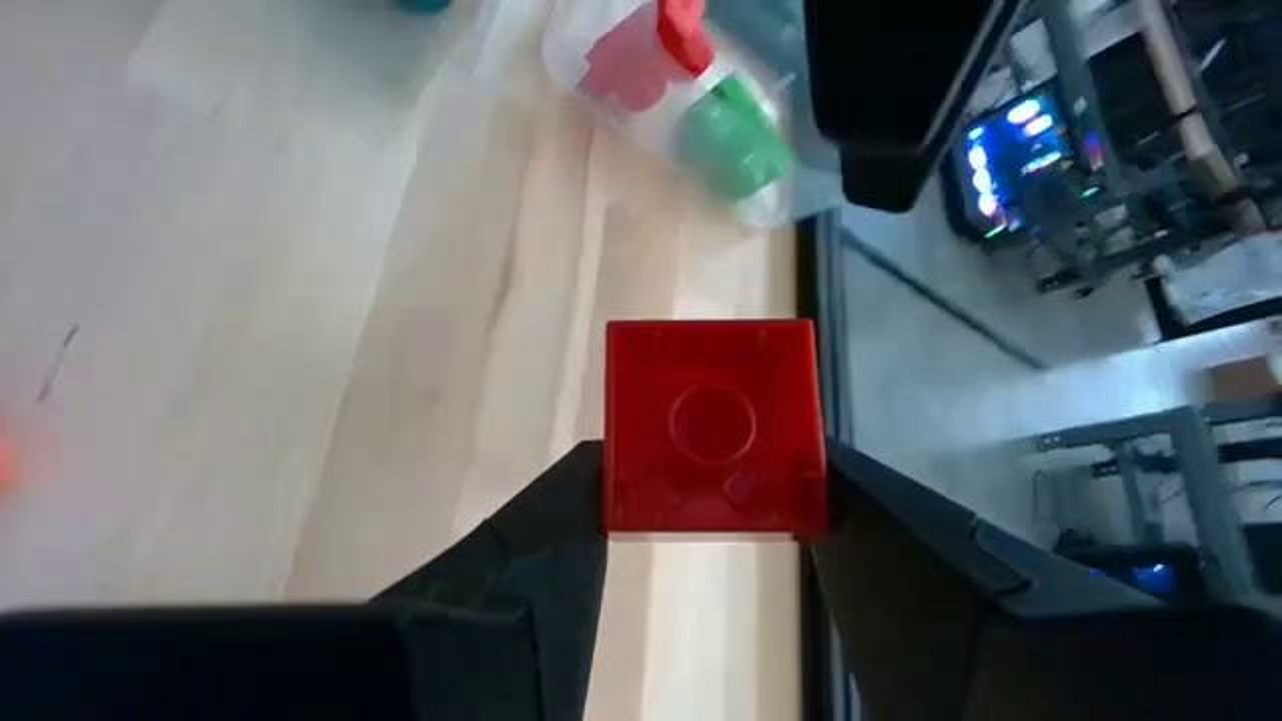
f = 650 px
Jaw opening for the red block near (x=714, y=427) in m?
roughly 0.031 m
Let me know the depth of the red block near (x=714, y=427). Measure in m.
It's 0.095 m away.
